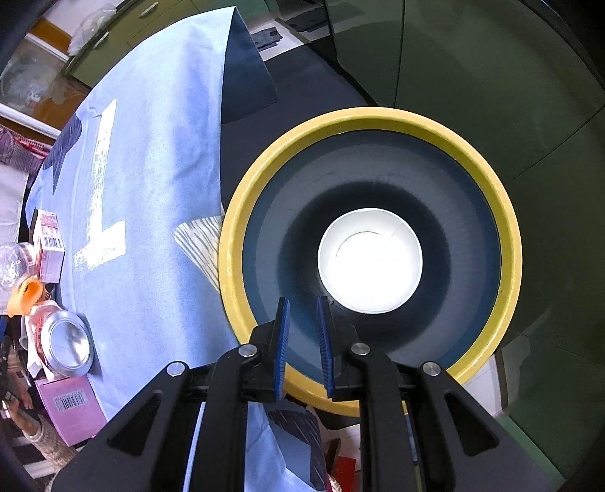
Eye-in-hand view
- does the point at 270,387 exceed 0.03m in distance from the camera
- Yes.
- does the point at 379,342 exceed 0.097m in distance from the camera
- Yes.
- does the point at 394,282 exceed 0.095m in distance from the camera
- Yes.
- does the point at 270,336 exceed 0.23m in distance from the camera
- No.
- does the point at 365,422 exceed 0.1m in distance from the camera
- No.
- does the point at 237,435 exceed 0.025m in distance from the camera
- Yes.
